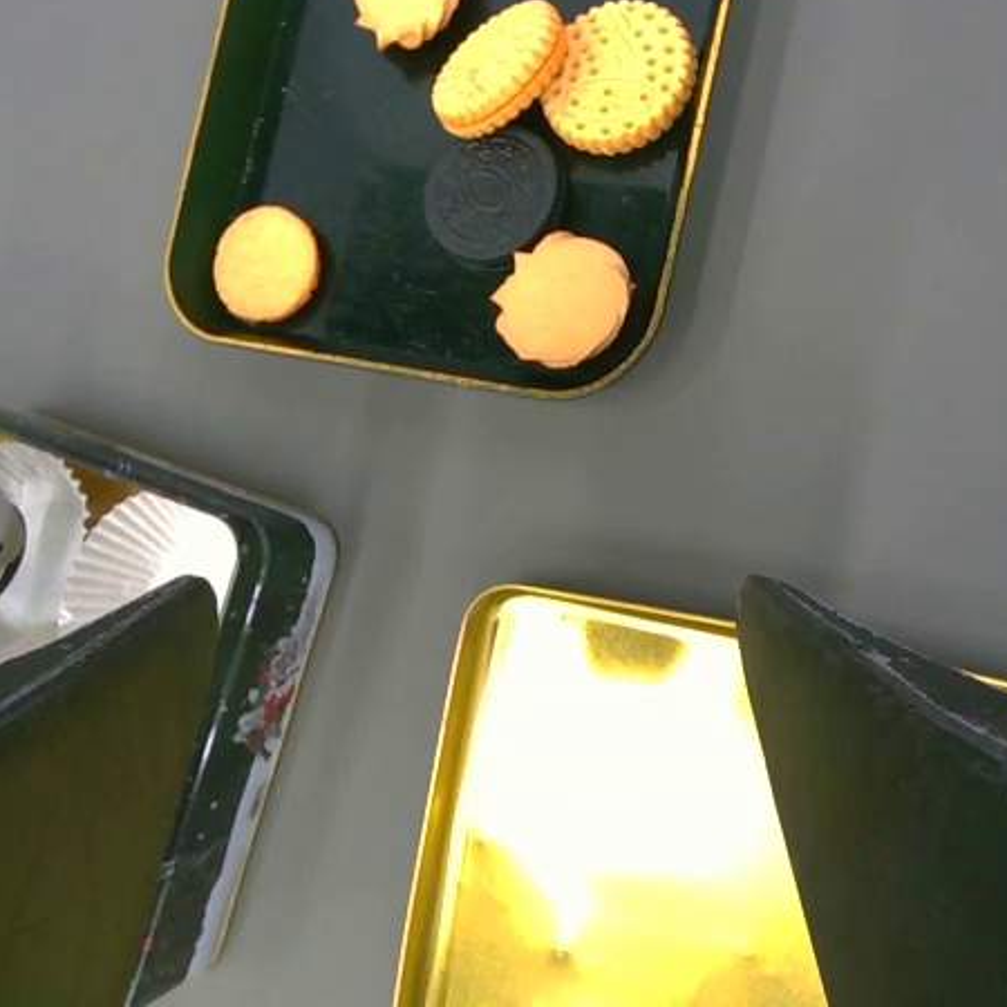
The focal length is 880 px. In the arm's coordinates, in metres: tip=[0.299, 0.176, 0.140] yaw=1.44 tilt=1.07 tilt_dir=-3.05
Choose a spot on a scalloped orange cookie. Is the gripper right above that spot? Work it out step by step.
Scalloped orange cookie: pixel (623, 88)
Spot straight below the gripper: (626, 605)
Gap right in the image: about 0.006 m
Gap up in the image: about 0.156 m
Image right, in the arm's axes = (cos(yaw), sin(yaw)) = (cos(1.44), sin(1.44)) = (0.130, 0.991)
Image up, in the arm's axes = (-sin(yaw), cos(yaw)) = (-0.991, 0.130)
Move = gap right * image right + gap up * image up = 0.006 * (0.130, 0.991) + 0.156 * (-0.991, 0.130) = (-0.154, 0.026) m
New position = tip + move = (0.299, 0.176) + (-0.154, 0.026) = (0.145, 0.202) m
Distance to move = sqrt((-0.154)^2 + 0.026^2) = 0.156 m
Lined up (within 0.02 m)? 0.156 >= 0.02, so no
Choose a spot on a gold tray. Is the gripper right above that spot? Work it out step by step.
Gold tray: pixel (603, 862)
Spot straight below the gripper: (626, 605)
Gap right in the image: about -0.010 m
Gap up in the image: about -0.076 m
Image right, in the arm's axes = (cos(yaw), sin(yaw)) = (cos(1.44), sin(1.44)) = (0.130, 0.991)
Image up, in the arm's axes = (-sin(yaw), cos(yaw)) = (-0.991, 0.130)
Move = gap right * image right + gap up * image up = -0.010 * (0.130, 0.991) + (-0.076) * (-0.991, 0.130) = (0.074, -0.020) m
New position = tip + move = (0.299, 0.176) + (0.074, -0.020) = (0.373, 0.156) m
Distance to move = sqrt(0.074^2 + (-0.020)^2) = 0.077 m
Lined up (within 0.02 m)? 0.077 >= 0.02, so no
